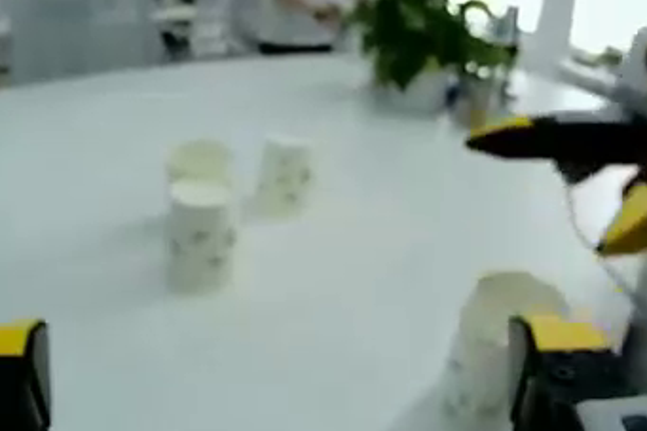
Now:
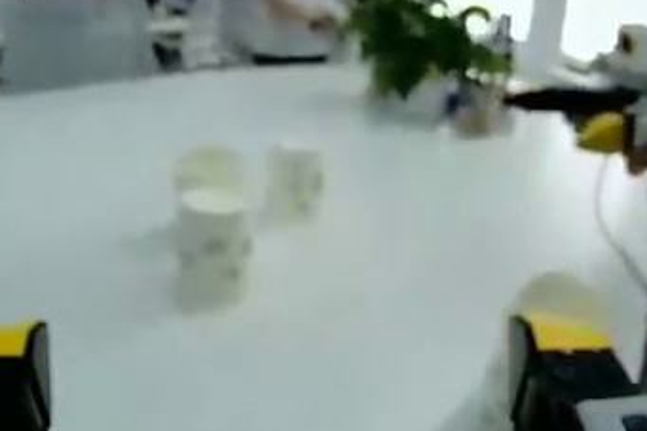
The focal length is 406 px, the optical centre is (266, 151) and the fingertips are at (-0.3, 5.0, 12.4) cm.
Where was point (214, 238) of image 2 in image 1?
[199, 230]
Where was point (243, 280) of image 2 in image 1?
[227, 268]
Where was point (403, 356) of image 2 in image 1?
[372, 343]
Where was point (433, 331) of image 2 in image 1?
[403, 320]
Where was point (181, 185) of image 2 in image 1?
[173, 177]
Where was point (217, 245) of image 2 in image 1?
[202, 236]
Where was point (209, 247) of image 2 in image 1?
[196, 238]
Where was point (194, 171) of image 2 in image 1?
[184, 165]
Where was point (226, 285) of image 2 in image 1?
[211, 274]
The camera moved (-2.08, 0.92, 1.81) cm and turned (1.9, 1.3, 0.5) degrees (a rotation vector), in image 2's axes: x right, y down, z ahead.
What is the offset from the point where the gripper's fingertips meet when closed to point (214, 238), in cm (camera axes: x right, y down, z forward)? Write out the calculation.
Match in image 1: (199, 230)
Lens distortion: small
With the camera's turn undone = (199, 230) rotated by (-1.9, -1.3, -0.5) degrees = (190, 245)
Parallax in x = 190 - 214 = -24 px
Pixels from centre = 190 - 266 = -76 px
Depth = (focal length * move right - pixels from centre * move ahead) / parallax = (406 * (-2.08) - (-76) * 1.81) / (-24) = (-844.48 - (-137.56)) / (-24) = -706.92 / (-24) = 29.5 cm
Right of the camera ≈ -3.9 cm
Down from the camera ≈ 6.4 cm
From the fingertips = (right, down, depth) - fingertips = (-3.9, 6.4, 29.5) - (-0.3, 5.0, 12.4) = (-3.6, 1.4, 17.1) cm
If I closed now, would that point be between the fingertips? no
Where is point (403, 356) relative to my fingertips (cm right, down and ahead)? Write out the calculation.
Match in image 1: (372, 343)
Lens distortion: too large to triangulate
Depth ≈ 26.0 cm
Right of the camera ≈ 10.0 cm
Down from the camera ≈ 15.0 cm
From the fingertips = (right, down, depth) - fingertips = (10.0, 15.0, 26.0) - (-0.3, 5.0, 12.4) = (10.3, 10.0, 13.6) cm
If I closed now, would that point be between the fingertips? no
